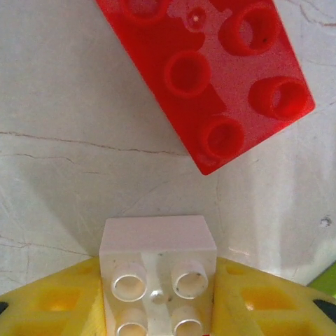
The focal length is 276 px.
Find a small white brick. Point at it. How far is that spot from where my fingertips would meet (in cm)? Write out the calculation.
Where the fingertips would meet: pixel (158, 272), depth ≈ 9.3 cm
Small white brick: pixel (157, 269), depth ≈ 7.4 cm
Ahead = object depth − fingertip depth = 7.4 − 9.3 = -1.9 cm
Right of the fingertips ≈ -0.1 cm
Down from the fingertips ≈ -0.8 cm
Total distance = √(ahead² + right² + down²) = √((-1.9)² + (-0.1)² + (-0.8)²) = 2.1 cm
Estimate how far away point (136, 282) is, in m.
0.073
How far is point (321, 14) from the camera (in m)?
0.076
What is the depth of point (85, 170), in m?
0.084
